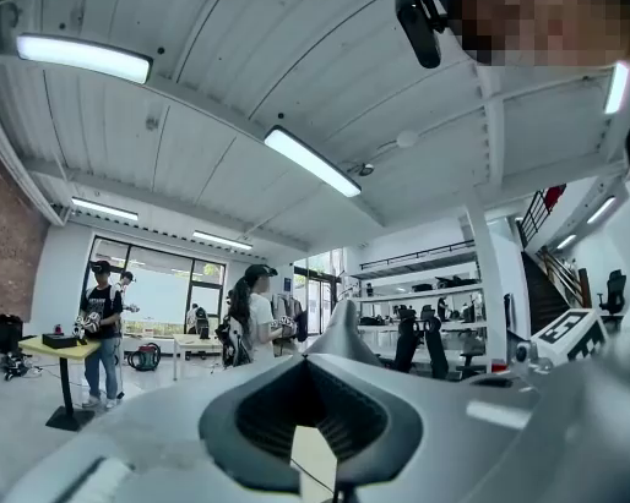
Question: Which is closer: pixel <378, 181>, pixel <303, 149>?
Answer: pixel <303, 149>

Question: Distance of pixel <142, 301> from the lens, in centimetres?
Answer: approx. 278 centimeters

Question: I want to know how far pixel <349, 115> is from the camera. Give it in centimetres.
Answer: approx. 133 centimeters

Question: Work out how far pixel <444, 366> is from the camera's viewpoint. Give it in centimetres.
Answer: approx. 117 centimeters

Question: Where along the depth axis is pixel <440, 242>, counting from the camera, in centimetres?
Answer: approx. 496 centimeters

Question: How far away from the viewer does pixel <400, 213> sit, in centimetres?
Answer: approx. 273 centimeters

